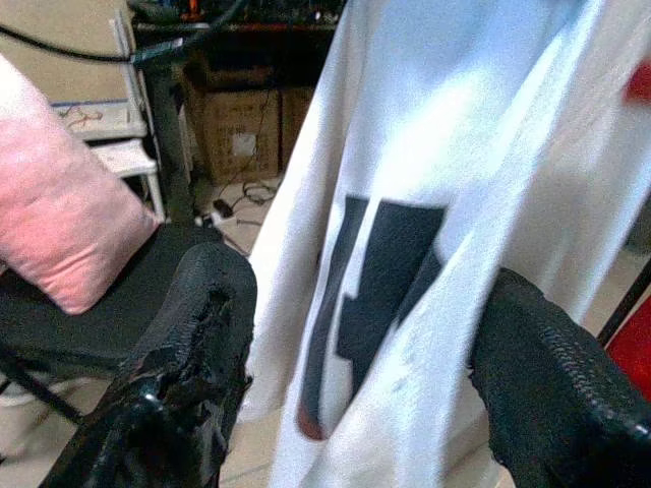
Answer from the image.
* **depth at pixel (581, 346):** 0.065 m
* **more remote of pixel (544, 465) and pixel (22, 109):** pixel (22, 109)
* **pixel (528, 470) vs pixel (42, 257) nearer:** pixel (528, 470)
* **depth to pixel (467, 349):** 0.071 m
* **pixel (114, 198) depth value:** 0.707 m
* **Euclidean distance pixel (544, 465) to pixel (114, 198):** 0.766 m
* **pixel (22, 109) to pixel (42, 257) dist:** 0.228 m
